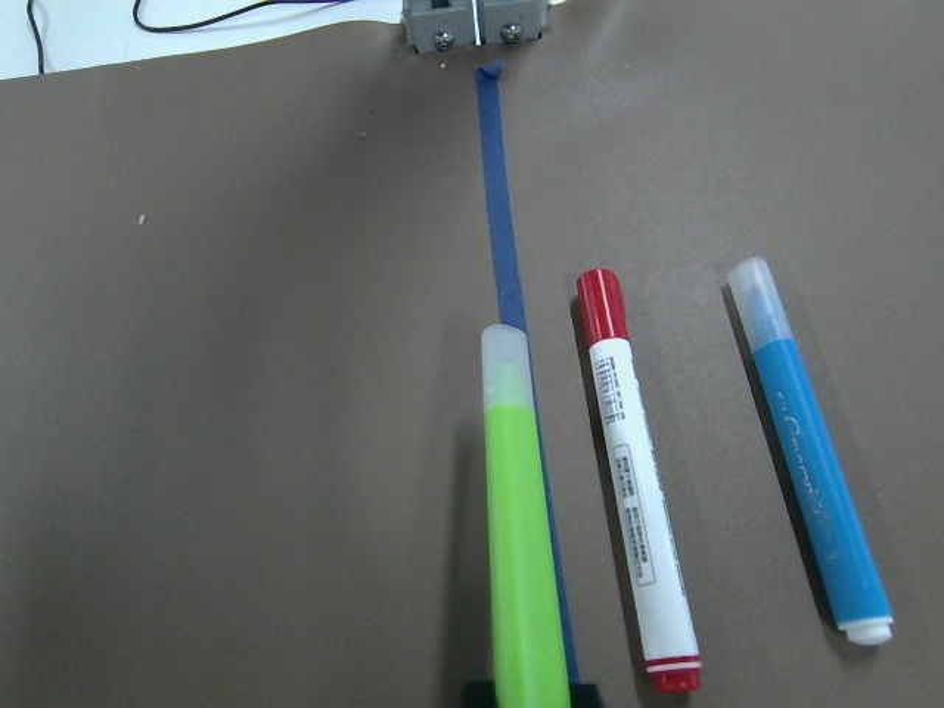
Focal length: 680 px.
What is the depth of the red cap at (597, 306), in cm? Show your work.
Physical size ≈ 1.5 cm
Edge pixels: (582, 309), (622, 302)
Size in pixels = sqrt((622 - 582)^2 + (309 - 302)^2) = 41 px
Distance = focal length * physical size / size in pixels = 680 * 1.5 / 41 = 24.9 cm
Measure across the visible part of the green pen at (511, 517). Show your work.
Physical size ≈ 1.5 cm
Edge pixels: (489, 520), (546, 514)
Size in pixels = sqrt((546 - 489)^2 + (520 - 514)^2) = 57 px
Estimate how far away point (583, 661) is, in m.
0.209
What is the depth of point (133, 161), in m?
0.327
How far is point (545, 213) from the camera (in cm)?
29.1
